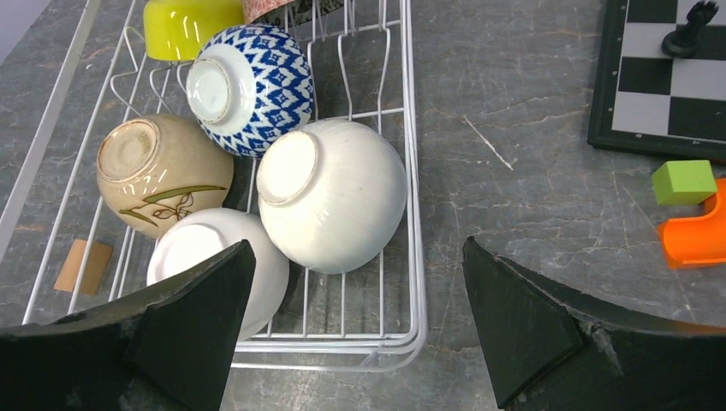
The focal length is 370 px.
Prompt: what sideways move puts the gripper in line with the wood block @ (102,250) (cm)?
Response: Roughly 25.8 cm left for the wood block @ (102,250).

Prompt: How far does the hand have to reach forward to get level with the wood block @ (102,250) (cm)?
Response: The wood block @ (102,250) is 11.7 cm ahead.

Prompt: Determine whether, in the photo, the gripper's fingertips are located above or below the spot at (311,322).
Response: The gripper's fingertips appear above the spot at (311,322) in the photo.

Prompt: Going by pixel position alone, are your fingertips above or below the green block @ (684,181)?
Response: In the image, the fingertips are below the green block @ (684,181).

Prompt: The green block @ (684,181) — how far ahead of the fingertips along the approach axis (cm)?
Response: The green block @ (684,181) is 9.1 cm ahead.

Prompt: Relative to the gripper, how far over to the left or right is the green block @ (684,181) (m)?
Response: For the green block @ (684,181): 0.224 m right.

